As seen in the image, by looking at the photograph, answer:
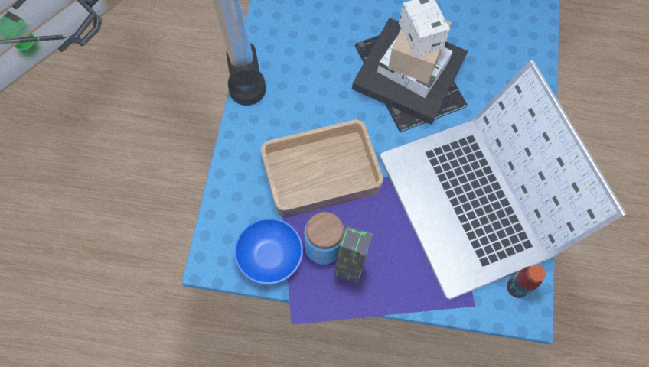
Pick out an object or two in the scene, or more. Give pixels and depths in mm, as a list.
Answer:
- tray (321, 168): 1316 mm
- bottle (526, 280): 1147 mm

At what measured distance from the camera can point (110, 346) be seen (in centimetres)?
205.3

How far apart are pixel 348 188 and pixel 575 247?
1.248 m

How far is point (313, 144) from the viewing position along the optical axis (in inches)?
52.62

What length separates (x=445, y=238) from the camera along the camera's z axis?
1.256 metres

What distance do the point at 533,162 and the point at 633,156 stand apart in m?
1.340

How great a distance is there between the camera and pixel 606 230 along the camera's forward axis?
2241mm

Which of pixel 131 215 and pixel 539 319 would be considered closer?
pixel 539 319

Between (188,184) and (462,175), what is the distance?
1229 millimetres

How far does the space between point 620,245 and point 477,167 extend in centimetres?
118.1

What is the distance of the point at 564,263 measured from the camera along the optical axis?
219.2 cm

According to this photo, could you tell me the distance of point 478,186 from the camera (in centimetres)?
129.8

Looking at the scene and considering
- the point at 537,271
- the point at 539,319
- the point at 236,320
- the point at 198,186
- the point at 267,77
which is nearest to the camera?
the point at 537,271

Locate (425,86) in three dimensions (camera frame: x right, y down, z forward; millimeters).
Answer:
(207, -199, 1309)

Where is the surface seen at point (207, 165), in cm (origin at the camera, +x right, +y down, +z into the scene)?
(-42.1, -6.5, 229.8)

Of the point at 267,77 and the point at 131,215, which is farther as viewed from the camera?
the point at 131,215

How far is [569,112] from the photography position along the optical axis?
7.924 feet

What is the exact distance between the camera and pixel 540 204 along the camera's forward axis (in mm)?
1236
